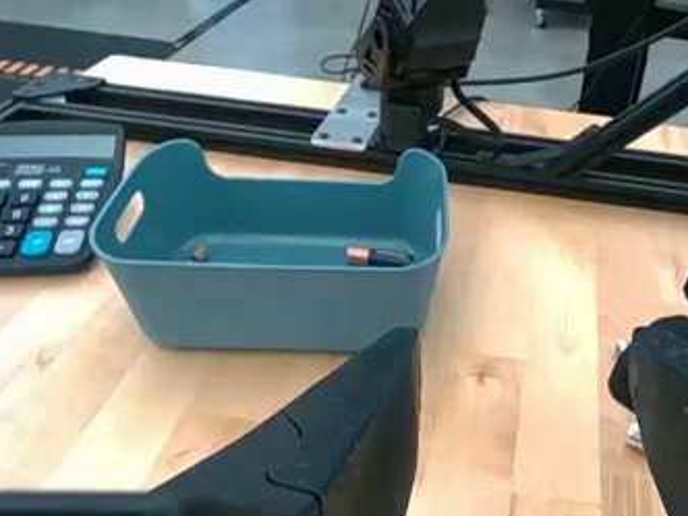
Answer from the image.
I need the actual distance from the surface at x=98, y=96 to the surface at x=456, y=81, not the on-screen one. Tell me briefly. Around 361mm, point to point.
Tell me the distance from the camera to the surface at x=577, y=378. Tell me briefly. 403mm from the camera.
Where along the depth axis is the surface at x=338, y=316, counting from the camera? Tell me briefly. Roughly 399mm.
